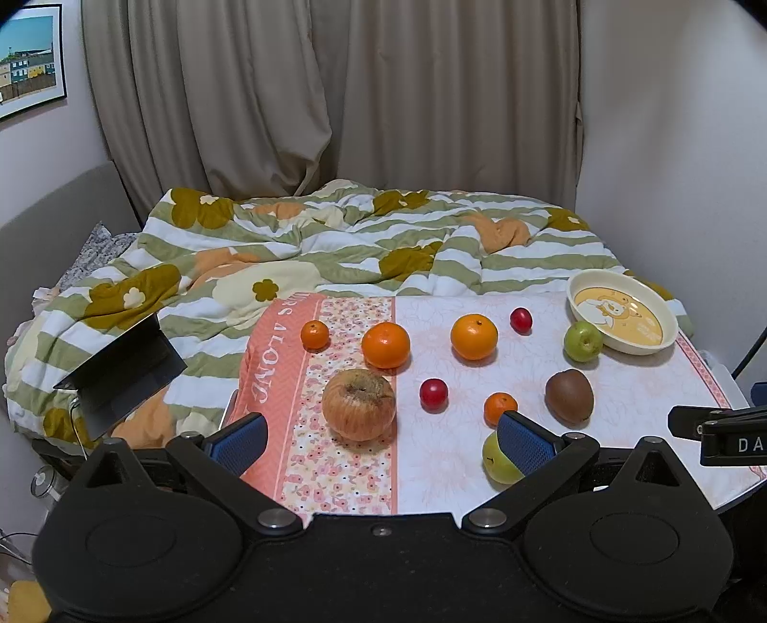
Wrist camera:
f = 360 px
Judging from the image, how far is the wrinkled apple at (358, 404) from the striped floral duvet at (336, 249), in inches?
31.1

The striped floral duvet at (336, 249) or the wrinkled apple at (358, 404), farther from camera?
striped floral duvet

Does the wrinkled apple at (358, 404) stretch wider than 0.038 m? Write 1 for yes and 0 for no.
1

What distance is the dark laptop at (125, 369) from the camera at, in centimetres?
69.7

